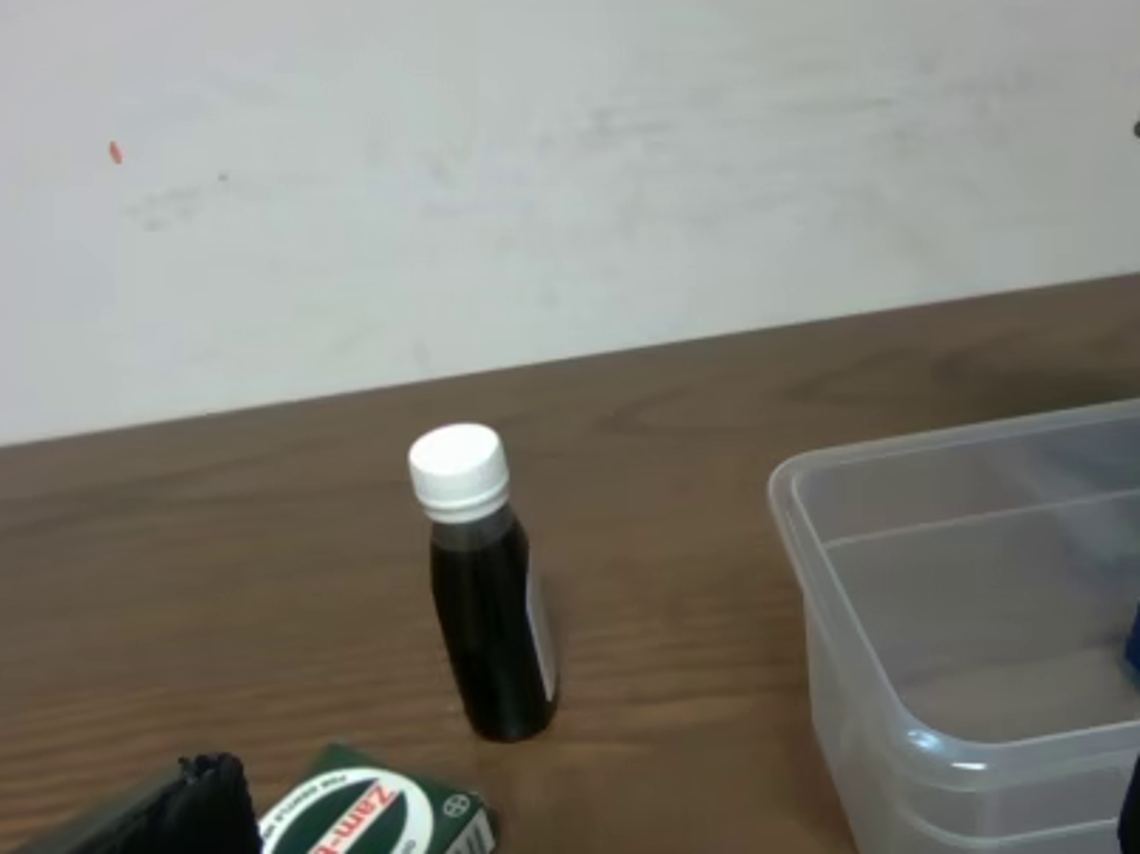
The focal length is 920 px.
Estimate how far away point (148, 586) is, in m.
0.44
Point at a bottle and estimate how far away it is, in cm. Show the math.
Position in the image: (485, 586)
Opposite edges: (433, 595), (532, 571)
Size in the image = √((532 - 433)² + (595 - 571)²) = 102 px
Actual size ≈ 3.3 cm
Depth = focal length · actual size / size in the image = 920 · 3.3 / 102 = 29.8 cm
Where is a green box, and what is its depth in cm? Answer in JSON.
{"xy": [380, 838], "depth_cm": 26.9}
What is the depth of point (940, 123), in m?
0.59
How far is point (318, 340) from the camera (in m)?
0.58
